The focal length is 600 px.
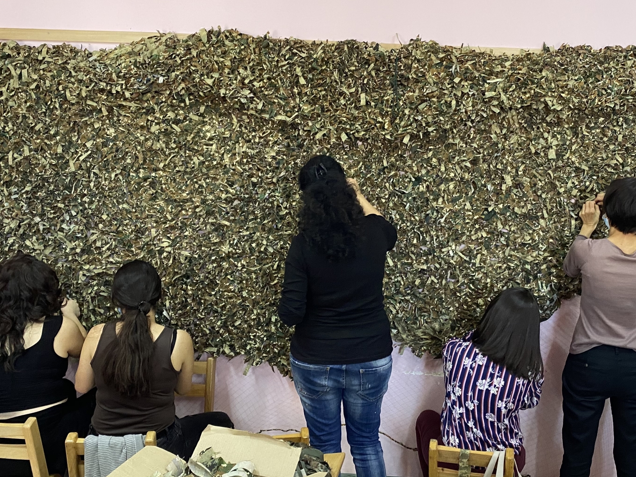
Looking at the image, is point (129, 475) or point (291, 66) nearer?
point (129, 475)

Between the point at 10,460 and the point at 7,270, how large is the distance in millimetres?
669

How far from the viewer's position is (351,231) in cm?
195

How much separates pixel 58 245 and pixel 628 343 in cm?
229

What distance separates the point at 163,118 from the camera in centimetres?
243

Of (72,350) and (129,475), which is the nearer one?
(129,475)

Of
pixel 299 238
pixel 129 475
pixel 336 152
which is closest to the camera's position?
pixel 129 475

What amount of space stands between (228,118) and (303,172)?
576mm

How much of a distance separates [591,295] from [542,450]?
81cm

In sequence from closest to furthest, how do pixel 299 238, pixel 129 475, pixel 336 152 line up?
pixel 129 475 < pixel 299 238 < pixel 336 152

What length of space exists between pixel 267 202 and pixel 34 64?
1087 millimetres

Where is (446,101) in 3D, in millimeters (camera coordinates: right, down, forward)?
(498, -531, 2268)

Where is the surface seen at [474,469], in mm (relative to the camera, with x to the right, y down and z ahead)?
(548, 805, 2096)

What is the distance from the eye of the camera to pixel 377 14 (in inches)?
91.6

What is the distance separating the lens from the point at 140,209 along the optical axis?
8.24 ft

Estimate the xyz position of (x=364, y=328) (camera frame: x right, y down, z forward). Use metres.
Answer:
(0.16, 0.31, 2.08)

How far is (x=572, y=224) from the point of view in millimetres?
2324

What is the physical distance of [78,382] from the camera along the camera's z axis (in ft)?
7.43

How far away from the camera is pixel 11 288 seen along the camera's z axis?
2.25 metres

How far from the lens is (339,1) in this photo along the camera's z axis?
2.34m

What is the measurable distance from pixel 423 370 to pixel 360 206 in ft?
3.06

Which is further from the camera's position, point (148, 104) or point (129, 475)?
point (148, 104)

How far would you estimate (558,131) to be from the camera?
7.46 feet
